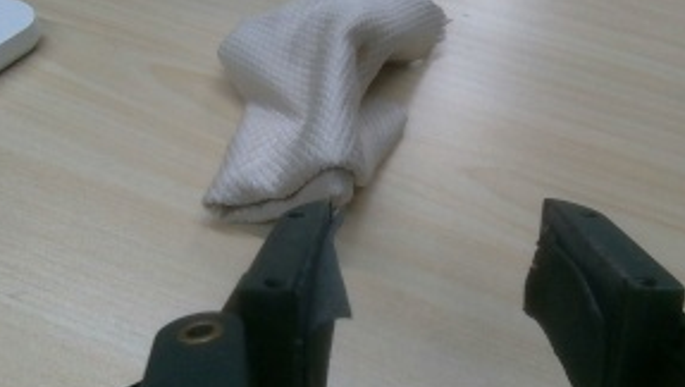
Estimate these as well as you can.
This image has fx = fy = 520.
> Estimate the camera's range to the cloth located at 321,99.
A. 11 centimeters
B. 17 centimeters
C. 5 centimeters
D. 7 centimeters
B.
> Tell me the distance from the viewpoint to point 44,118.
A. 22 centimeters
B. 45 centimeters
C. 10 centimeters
A.
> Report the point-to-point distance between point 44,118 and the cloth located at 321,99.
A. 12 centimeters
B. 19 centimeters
A.
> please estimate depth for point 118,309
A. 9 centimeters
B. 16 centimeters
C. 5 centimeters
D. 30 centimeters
B.
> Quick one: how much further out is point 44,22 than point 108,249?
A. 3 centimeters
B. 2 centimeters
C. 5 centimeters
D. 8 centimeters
D.
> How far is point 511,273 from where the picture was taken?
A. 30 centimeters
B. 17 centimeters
B.
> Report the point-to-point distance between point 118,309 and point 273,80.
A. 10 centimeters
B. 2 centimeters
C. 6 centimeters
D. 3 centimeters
A.
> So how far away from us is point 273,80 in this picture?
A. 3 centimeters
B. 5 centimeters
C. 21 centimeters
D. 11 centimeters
C.
